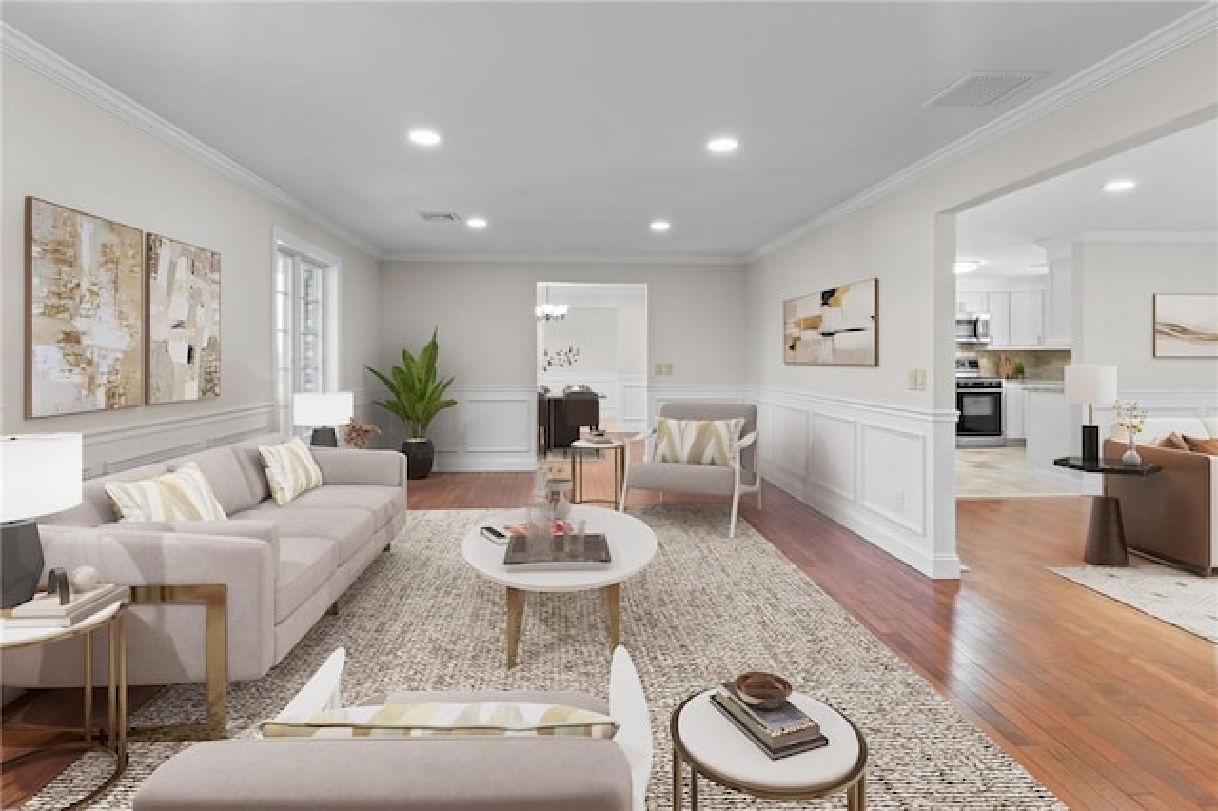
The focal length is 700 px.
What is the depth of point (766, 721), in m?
1.392
